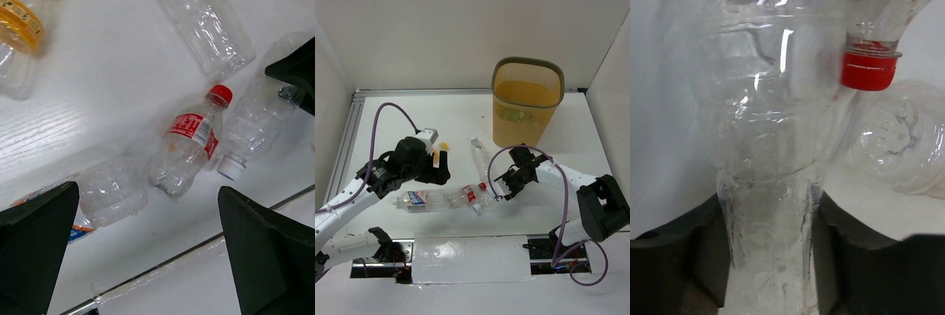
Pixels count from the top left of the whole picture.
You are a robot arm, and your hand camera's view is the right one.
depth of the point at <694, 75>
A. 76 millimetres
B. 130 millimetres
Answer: B. 130 millimetres
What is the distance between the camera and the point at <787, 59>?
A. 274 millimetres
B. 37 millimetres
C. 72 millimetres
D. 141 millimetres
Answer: D. 141 millimetres
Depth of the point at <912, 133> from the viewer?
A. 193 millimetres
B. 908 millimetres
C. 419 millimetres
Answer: A. 193 millimetres
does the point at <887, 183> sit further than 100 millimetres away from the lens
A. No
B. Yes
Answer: B. Yes
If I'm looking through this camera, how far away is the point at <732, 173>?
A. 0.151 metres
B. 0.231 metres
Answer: A. 0.151 metres
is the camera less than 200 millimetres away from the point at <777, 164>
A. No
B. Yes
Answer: B. Yes
